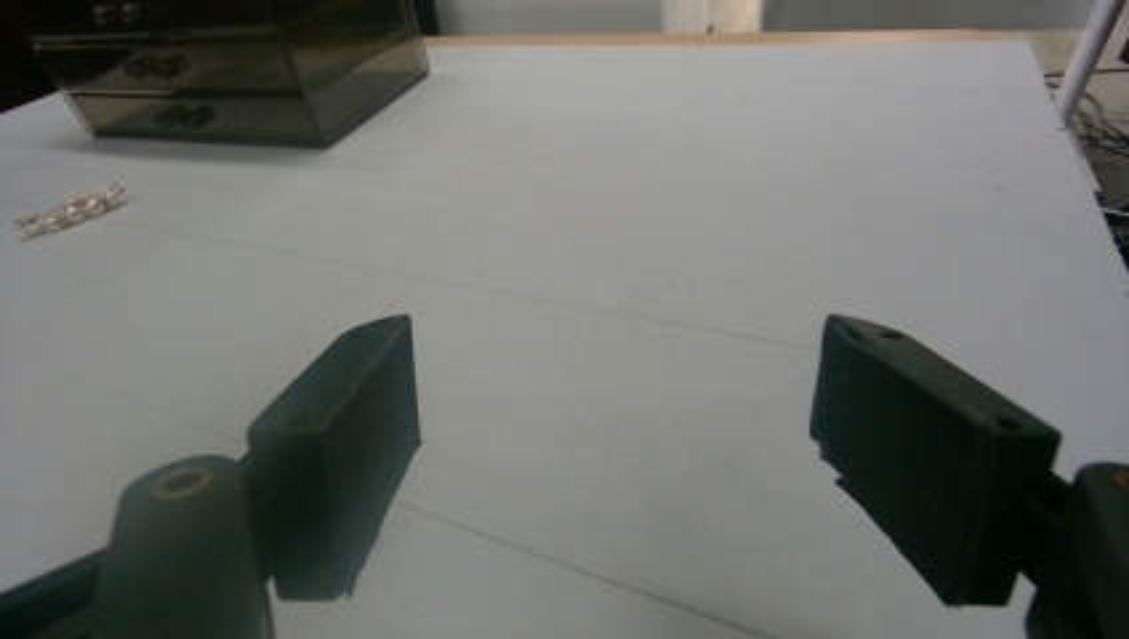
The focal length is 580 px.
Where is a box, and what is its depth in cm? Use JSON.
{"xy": [240, 81], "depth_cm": 34.9}
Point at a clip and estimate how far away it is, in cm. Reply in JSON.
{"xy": [67, 209], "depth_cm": 33.0}
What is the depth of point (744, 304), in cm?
20.7
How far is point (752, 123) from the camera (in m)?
0.315
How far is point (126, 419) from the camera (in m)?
0.202
